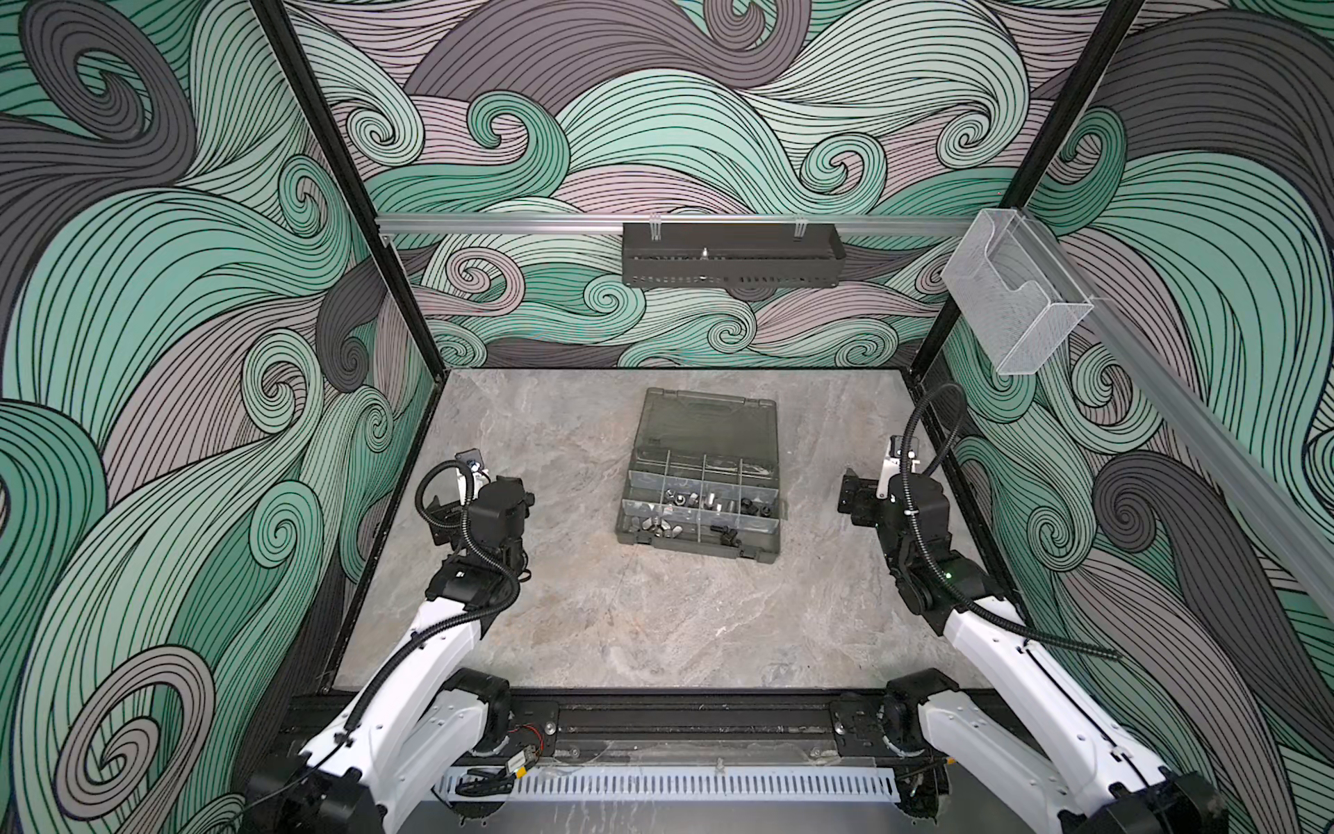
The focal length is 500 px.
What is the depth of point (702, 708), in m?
0.782
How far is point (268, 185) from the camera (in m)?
0.732
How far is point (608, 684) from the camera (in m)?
0.795
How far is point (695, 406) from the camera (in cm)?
116.3
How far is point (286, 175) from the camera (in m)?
0.768
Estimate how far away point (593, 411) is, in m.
1.162
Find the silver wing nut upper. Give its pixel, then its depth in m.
(661, 527), 0.955 m
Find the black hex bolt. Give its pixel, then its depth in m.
(728, 538), 0.934 m
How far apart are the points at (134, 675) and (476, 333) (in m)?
0.813
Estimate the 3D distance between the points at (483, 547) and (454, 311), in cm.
72.3
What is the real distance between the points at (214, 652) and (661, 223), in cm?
92.7
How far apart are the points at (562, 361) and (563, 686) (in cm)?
71.8
